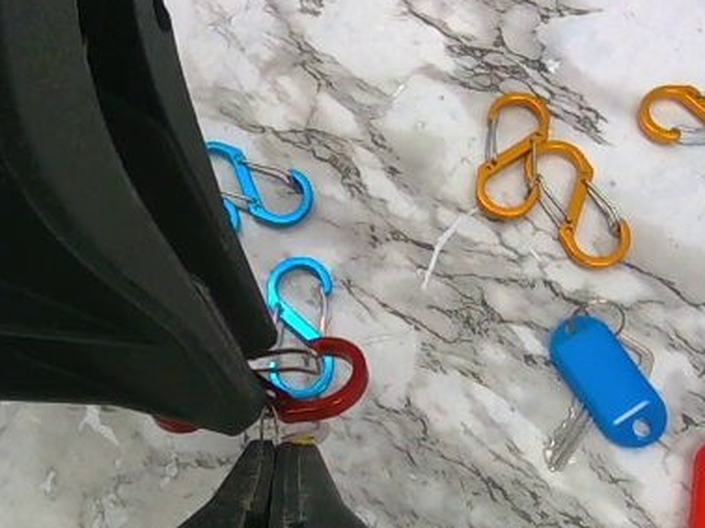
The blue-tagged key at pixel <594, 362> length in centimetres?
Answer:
Approximately 4.8 cm.
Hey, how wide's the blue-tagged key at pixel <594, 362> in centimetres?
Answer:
Approximately 2.2 cm.
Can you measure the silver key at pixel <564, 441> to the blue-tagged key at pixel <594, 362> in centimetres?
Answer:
Approximately 2.8 cm.
